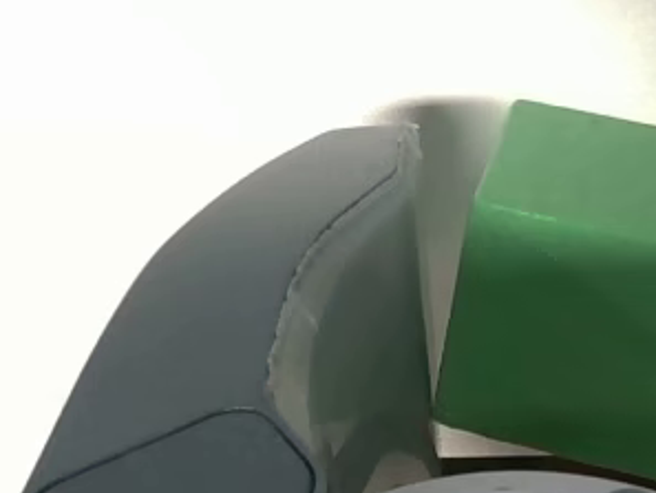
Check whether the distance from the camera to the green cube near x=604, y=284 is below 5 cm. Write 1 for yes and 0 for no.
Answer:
0
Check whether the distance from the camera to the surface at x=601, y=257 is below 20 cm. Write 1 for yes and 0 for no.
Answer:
1
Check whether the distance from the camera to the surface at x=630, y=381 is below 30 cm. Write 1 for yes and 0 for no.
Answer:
1
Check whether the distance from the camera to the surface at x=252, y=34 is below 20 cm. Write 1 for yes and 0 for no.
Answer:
1
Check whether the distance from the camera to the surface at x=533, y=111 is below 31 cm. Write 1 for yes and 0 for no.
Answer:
1
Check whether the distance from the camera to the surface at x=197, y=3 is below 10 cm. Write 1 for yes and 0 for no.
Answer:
0
